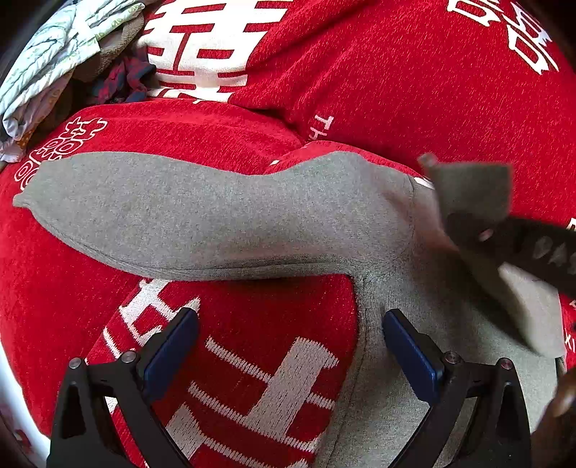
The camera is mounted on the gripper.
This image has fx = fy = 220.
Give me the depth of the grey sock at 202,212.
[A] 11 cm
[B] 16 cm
B
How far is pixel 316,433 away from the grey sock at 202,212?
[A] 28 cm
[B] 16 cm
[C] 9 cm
B
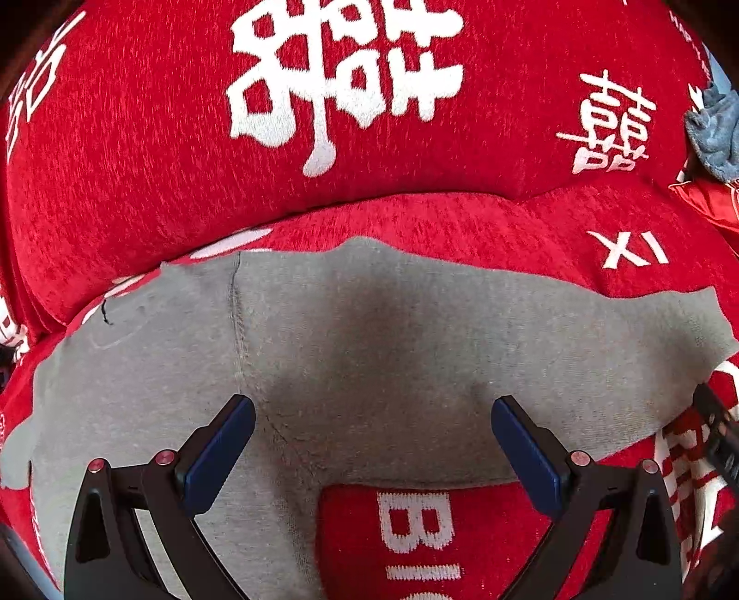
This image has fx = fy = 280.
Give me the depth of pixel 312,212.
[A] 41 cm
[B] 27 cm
B
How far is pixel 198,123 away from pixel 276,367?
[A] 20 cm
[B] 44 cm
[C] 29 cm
A
